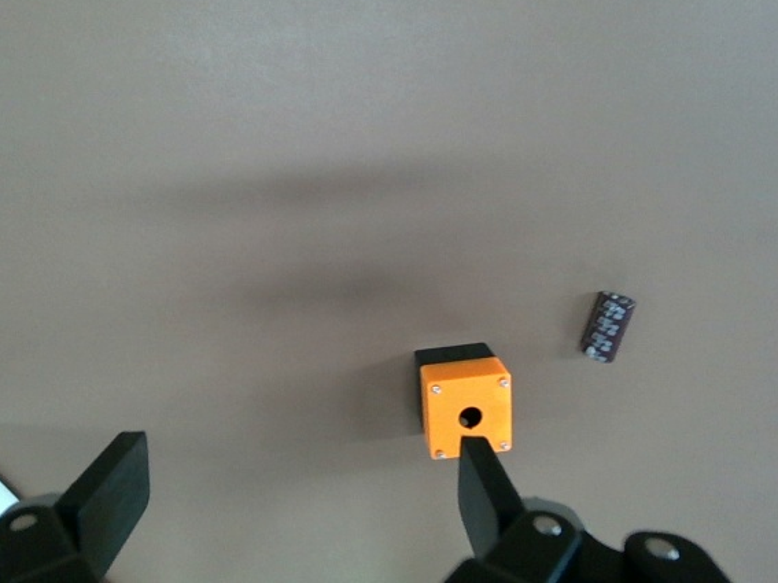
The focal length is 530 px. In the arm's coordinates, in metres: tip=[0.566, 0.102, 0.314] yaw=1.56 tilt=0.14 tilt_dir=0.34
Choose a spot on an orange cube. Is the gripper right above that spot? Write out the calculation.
Orange cube: at (465, 405)
Where the gripper would land: (310, 236)
Gap right in the picture ≈ 0.131 m
Gap up in the picture ≈ -0.140 m
Picture right, in the arm's axes = (cos(yaw), sin(yaw)) = (cos(1.56), sin(1.56)) = (0.011, 1.000)
Picture up, in the arm's axes = (-sin(yaw), cos(yaw)) = (-1.000, 0.011)
Move = gap right · picture right + gap up · picture up = 0.131 · (0.011, 1.000) + (-0.140) · (-1.000, 0.011) = (0.141, 0.129) m
New position = tip + move = (0.566, 0.102) + (0.141, 0.129) = (0.707, 0.231) m
Distance to move = √(0.141² + 0.129²) = 0.191 m
Lined up (within 0.02 m)? 0.191 ≥ 0.02, so no
